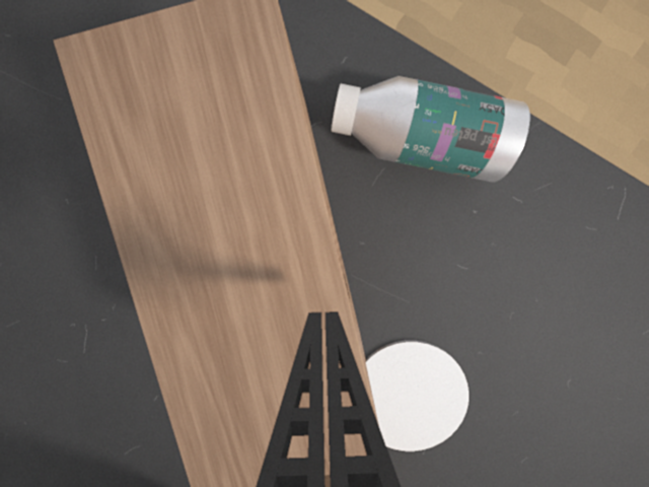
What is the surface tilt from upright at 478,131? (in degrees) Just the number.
82
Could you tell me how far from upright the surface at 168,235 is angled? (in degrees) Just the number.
90
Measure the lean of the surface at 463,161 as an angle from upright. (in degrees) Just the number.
38
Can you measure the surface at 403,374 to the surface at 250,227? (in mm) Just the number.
202
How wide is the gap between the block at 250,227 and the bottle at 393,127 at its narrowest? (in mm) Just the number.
13
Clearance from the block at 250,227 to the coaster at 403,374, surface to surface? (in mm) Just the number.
20
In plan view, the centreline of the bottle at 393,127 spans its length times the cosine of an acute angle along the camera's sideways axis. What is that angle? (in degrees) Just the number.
12
